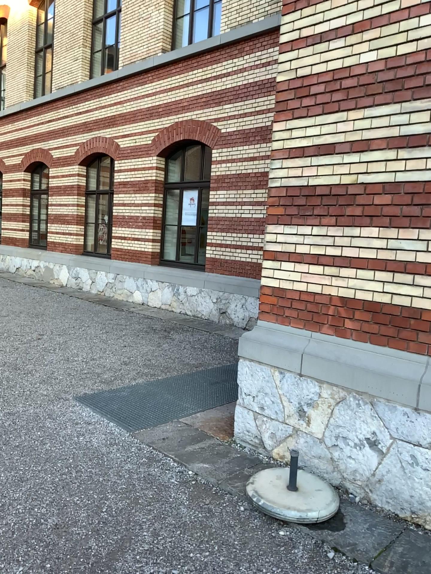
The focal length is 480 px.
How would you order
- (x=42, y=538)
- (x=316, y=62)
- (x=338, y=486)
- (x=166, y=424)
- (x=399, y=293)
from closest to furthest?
1. (x=42, y=538)
2. (x=399, y=293)
3. (x=338, y=486)
4. (x=316, y=62)
5. (x=166, y=424)

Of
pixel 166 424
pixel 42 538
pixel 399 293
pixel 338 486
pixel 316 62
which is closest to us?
pixel 42 538

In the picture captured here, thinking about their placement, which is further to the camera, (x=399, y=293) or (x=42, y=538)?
(x=399, y=293)

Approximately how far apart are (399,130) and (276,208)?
1.07 metres

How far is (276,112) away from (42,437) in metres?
3.15

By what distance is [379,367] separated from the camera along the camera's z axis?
10.1 feet

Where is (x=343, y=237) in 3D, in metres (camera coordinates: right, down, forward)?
(0.89, -0.30, 3.29)

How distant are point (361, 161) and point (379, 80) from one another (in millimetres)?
514

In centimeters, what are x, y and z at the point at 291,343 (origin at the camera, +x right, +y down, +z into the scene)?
(57, 46, 354)

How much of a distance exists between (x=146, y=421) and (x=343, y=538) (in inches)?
79.6

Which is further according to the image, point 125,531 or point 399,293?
point 399,293

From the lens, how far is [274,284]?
146 inches

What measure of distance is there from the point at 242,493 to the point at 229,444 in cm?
64

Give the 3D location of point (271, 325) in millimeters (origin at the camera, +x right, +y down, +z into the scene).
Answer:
(447, 349, 3732)

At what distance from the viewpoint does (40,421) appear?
13.3 feet

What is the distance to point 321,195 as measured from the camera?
135 inches

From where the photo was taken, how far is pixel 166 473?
3324 mm

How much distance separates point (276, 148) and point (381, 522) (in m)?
2.70

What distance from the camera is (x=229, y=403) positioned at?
479 cm

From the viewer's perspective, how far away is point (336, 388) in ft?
10.6

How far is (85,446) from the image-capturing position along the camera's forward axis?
3.65 metres

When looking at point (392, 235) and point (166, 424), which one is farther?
point (166, 424)

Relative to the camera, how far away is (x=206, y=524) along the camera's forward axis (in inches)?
110
